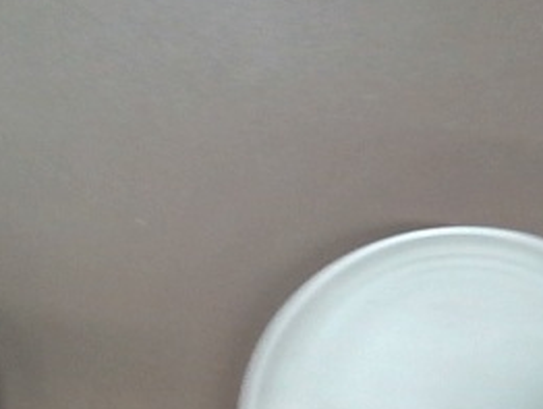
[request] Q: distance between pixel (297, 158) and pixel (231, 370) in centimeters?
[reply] 10.7 cm
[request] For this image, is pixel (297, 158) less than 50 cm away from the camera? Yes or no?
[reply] yes
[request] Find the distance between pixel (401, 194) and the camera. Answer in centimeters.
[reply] 35.8 cm
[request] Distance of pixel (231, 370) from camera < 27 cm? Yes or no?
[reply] no
